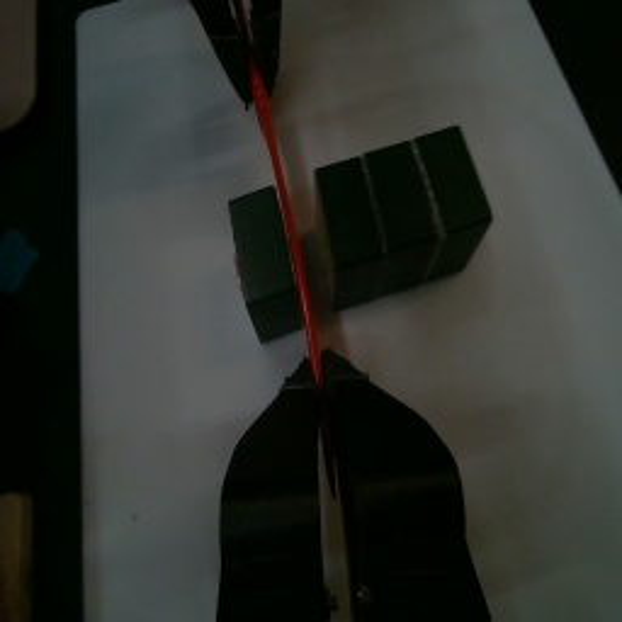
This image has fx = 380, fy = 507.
1. Could you estimate how far the surface at [606, 504] is from the camera?
A: 14 cm B: 4 cm C: 7 cm D: 28 cm
A: 14 cm
2. If you measured from the camera, would the surface at [57, 54] or the surface at [455, 115] be closer?
A: the surface at [455, 115] B: the surface at [57, 54]
A: the surface at [455, 115]
3. How far does the surface at [504, 574] lie from the point of view of this shot?
A: 14 cm B: 1 cm C: 7 cm D: 3 cm
A: 14 cm
4. Tell me the distance from the camera to the surface at [98, 504].
A: 11 cm B: 15 cm
B: 15 cm
